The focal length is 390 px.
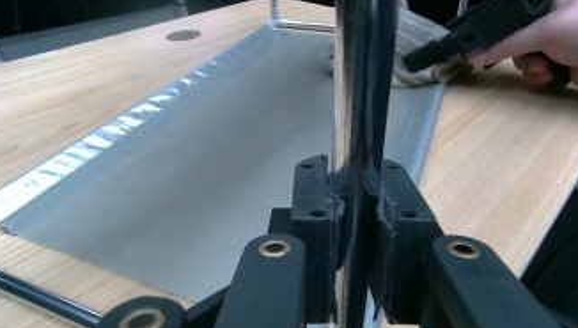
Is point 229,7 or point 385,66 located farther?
point 229,7

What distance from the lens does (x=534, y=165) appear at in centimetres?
27.8

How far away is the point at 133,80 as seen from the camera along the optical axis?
0.44 meters

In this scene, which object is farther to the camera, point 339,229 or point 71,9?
point 71,9

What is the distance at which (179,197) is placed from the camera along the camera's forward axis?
0.890 ft

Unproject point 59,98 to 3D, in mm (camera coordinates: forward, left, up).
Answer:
(413, 239, 68)

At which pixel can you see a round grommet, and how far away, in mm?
[183, 34], 573 mm

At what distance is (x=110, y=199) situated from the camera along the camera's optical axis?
274 millimetres

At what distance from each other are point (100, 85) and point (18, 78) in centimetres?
11.2

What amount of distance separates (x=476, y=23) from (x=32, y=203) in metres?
0.38

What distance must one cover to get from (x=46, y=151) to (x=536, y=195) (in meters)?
0.38

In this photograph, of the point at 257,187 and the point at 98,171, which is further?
the point at 98,171

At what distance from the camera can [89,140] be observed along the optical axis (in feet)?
1.11

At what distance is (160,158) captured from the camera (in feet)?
1.02

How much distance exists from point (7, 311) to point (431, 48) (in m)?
0.38

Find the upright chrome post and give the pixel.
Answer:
[364, 61]

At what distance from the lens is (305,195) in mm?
89

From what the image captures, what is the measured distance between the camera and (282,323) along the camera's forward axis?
0.177ft

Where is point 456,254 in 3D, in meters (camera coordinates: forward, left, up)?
(0.068, -0.031, -0.017)

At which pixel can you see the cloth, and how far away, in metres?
(415, 34), 0.387 metres
